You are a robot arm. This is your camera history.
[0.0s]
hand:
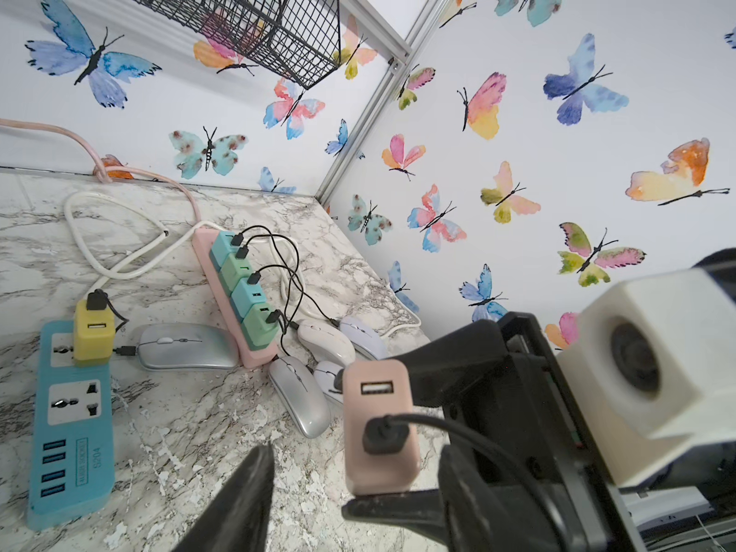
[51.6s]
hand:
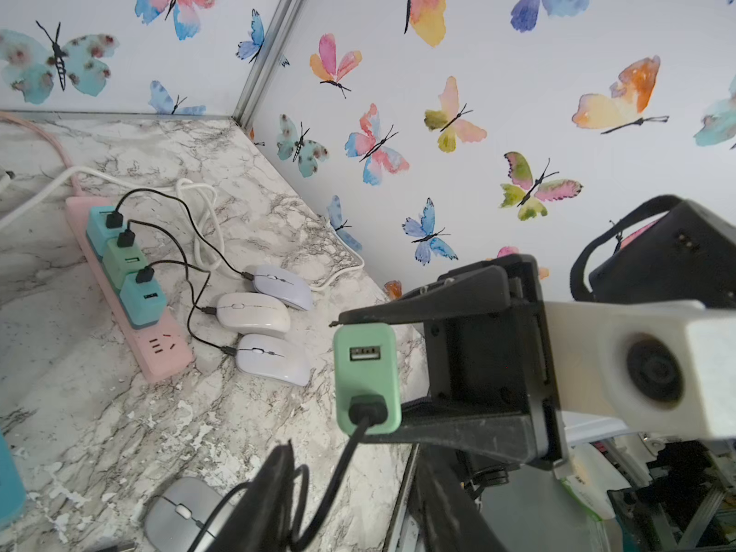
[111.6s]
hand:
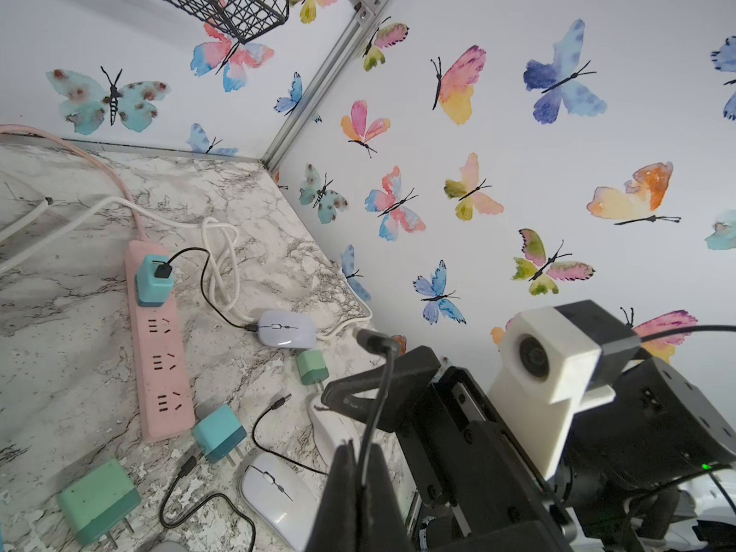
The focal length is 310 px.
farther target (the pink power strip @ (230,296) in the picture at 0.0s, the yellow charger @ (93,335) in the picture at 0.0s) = the pink power strip
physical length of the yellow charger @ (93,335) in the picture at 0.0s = 2.6 inches
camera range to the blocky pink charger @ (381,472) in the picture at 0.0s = 4.2 inches
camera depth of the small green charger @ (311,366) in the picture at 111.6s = 19.4 inches
